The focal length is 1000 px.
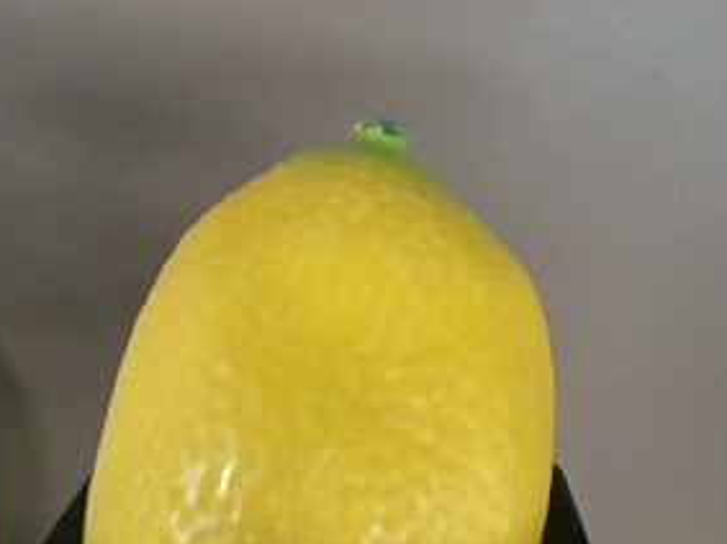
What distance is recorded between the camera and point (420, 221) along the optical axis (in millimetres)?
131

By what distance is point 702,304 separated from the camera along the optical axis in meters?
0.338

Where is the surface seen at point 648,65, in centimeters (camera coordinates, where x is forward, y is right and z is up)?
(32.0, 9.4, 6.8)

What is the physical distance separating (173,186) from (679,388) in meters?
0.188

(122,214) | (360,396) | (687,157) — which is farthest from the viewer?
(122,214)

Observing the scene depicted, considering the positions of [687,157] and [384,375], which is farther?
[687,157]

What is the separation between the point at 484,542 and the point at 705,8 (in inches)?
9.74

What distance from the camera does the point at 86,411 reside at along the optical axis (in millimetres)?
369

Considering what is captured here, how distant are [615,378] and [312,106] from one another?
14.0 cm

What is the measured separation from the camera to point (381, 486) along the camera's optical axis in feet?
0.374

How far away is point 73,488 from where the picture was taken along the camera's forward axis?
0.378 m

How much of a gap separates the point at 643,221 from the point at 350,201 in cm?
22.3

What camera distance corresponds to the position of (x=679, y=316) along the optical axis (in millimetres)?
340

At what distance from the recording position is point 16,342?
1.197 feet

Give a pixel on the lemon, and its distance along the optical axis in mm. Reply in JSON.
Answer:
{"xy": [322, 465], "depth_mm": 114}

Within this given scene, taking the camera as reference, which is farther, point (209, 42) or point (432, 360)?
point (209, 42)

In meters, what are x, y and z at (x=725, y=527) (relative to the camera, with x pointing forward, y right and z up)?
(0.357, 0.127, -0.089)

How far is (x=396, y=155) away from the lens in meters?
0.147
